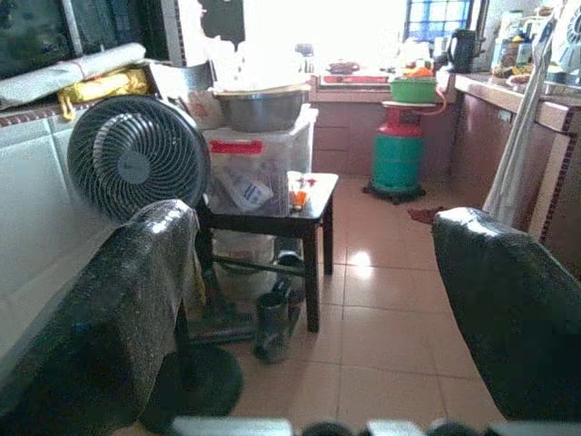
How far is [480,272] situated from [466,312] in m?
0.01

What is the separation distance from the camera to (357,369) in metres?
1.03

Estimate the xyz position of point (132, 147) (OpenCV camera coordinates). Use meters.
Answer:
(-0.278, -0.114, 0.647)

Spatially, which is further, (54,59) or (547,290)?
(54,59)

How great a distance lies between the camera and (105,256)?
0.220 feet

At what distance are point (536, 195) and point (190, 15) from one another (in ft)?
4.08

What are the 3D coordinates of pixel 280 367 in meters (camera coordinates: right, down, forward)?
(-0.026, 0.439, 1.041)

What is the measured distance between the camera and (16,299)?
62.9 centimetres

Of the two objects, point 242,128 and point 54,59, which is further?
point 242,128

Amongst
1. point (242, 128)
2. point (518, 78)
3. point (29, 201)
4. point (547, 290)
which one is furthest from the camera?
point (518, 78)

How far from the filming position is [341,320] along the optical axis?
4.009 feet

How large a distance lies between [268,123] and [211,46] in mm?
530

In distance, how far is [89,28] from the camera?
2.806ft

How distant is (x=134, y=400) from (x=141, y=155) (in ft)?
2.10

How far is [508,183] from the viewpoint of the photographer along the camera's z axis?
1286 mm

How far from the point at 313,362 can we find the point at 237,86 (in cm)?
78.7

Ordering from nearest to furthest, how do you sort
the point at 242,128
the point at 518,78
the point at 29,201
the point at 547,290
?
the point at 547,290 → the point at 29,201 → the point at 242,128 → the point at 518,78

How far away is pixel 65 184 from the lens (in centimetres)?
71.8

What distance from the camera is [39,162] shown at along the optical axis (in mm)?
661

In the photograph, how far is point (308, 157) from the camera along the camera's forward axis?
48.03 inches

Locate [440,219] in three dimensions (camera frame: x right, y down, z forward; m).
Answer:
(0.041, 0.002, 0.100)

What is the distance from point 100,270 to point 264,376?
1.05 meters

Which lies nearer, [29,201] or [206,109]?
[29,201]
